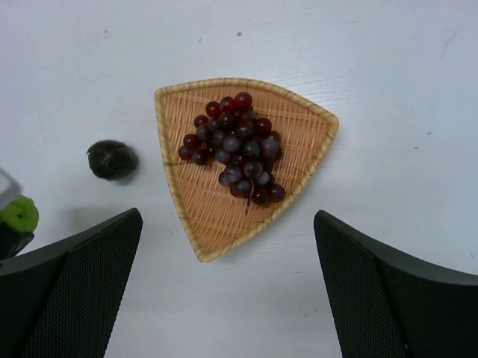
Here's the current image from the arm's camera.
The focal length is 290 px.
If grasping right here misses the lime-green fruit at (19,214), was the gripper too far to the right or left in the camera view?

right

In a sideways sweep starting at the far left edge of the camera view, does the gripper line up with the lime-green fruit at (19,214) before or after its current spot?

before

